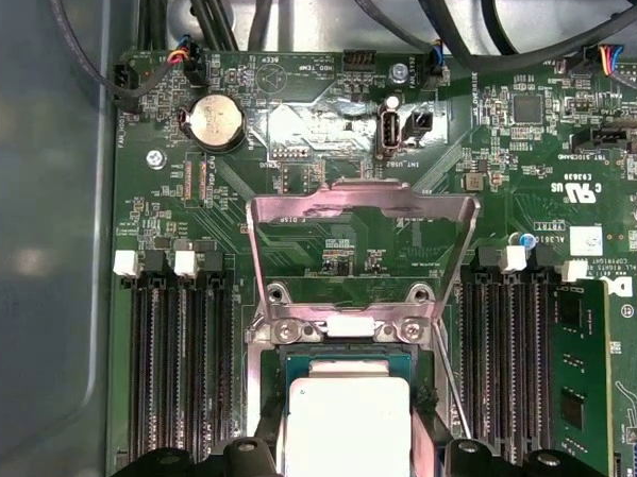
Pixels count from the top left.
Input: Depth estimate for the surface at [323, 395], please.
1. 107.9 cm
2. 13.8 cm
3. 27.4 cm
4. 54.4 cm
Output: 2
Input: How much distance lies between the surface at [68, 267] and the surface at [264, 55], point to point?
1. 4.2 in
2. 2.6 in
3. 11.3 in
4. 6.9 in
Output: 1
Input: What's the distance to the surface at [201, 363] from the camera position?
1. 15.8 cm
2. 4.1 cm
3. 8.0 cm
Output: 1
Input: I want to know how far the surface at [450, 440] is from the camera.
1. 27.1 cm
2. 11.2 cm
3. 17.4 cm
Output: 2
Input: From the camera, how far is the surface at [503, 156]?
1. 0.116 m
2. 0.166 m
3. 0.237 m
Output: 2
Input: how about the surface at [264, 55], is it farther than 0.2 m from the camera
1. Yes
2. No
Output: 2
